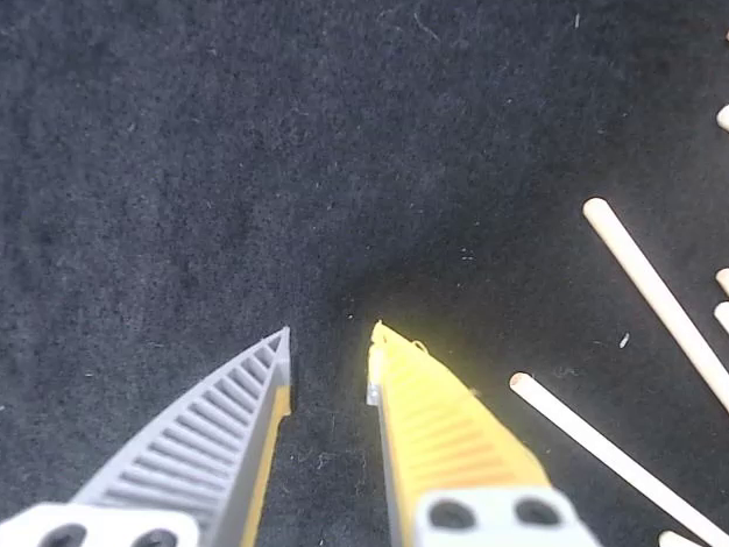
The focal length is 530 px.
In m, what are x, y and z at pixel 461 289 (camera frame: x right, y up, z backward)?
(0.025, -0.004, -0.135)

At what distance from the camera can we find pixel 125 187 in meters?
0.12

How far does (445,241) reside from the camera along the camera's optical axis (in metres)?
0.13

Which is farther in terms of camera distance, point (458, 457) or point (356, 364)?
point (356, 364)

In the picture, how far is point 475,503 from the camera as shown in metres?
0.08

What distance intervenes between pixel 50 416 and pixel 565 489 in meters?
0.14

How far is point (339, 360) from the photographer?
138 mm

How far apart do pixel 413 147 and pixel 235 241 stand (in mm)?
49

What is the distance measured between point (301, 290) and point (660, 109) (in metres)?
0.10

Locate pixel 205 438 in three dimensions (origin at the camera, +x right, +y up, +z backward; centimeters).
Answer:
(-2.6, -2.7, -8.6)

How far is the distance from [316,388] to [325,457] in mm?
21

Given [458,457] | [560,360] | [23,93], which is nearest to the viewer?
[458,457]

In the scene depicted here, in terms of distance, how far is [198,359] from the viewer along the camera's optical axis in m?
0.14

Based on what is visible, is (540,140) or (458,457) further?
(540,140)

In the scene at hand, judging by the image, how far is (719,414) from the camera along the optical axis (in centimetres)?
14.7

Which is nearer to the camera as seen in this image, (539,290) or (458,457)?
(458,457)

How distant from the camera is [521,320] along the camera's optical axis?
0.453 feet

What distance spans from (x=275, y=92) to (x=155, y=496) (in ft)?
0.29

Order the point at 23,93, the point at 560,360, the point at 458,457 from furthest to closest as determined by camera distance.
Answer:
the point at 560,360, the point at 23,93, the point at 458,457

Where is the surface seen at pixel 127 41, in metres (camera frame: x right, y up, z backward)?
(-0.053, 0.052, -0.118)

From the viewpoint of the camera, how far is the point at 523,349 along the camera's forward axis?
0.459ft

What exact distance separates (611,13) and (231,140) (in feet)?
0.30

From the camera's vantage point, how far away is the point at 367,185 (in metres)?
0.13
